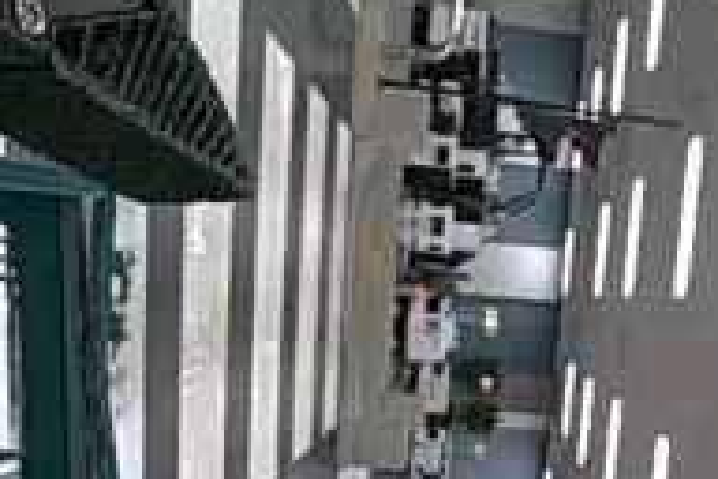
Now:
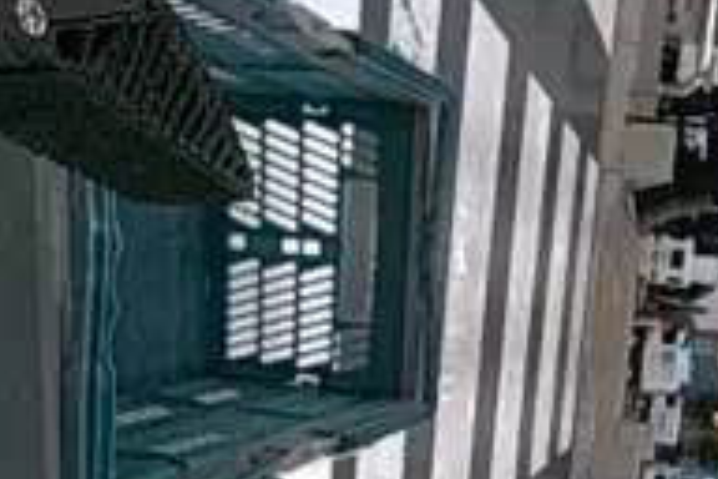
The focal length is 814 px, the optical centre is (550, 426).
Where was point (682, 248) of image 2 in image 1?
[442, 215]
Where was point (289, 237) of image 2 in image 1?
out of view
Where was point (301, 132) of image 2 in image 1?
out of view
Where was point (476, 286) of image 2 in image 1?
[218, 269]
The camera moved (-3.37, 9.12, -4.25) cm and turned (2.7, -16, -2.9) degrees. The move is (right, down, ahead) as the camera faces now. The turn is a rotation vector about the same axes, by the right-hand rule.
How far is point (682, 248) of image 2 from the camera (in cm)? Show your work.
In image 1: (442, 215)
Lens distortion: small
With the camera's turn undone = (442, 215) rotated by (-2.7, 16, 2.9) degrees = (681, 256)
Shift in y = 256 - 248 = 8 px, too small to triangulate
Estimated depth: about 915.7 cm
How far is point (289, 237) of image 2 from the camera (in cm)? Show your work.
In image 1: out of view, so can't triangulate
Estimated depth: about 52.2 cm
